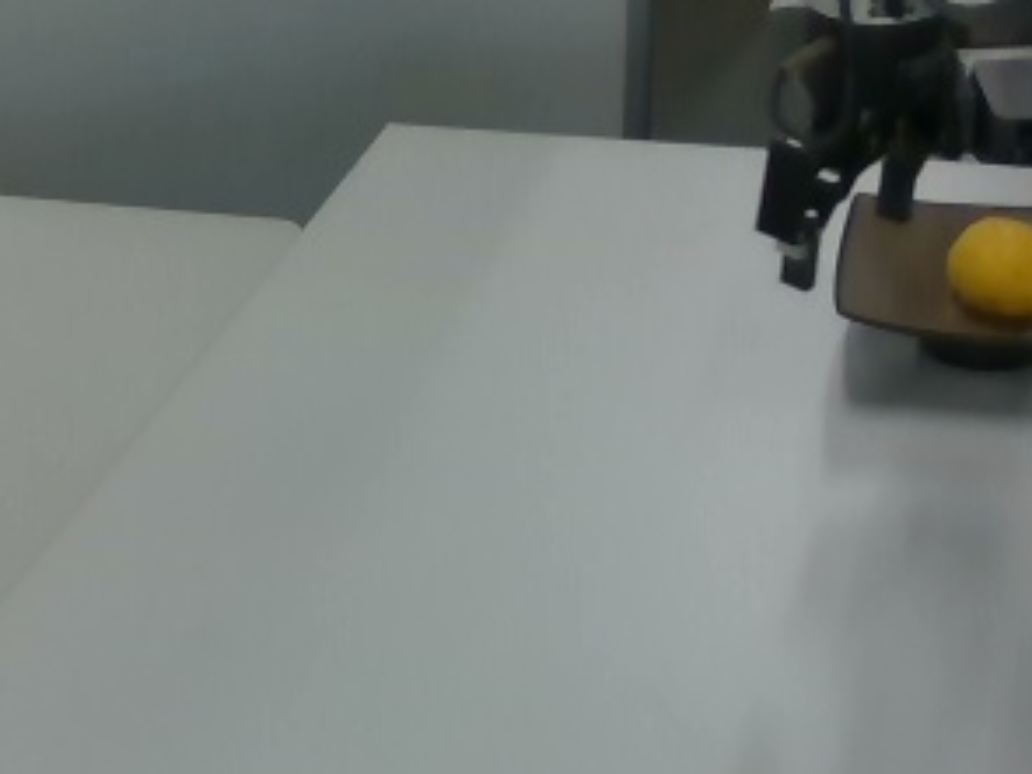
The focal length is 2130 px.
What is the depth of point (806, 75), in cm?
121.0
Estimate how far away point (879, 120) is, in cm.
123.1
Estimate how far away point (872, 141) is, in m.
1.220
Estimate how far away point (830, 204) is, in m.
1.237
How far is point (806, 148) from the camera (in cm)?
119.9
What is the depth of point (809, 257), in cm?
126.1
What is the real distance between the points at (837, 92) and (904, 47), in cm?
4.3
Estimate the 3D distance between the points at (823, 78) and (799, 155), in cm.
4.4
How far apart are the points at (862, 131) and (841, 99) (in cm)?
3.5
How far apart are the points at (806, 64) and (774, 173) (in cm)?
6.2
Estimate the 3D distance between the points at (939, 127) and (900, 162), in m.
0.029
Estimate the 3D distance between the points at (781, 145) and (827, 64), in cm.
4.9
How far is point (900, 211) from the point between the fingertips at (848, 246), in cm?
4.4
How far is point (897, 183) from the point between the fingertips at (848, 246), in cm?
4.9
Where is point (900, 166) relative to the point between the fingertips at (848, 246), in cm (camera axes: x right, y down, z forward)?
3.0, -4.7, -0.8
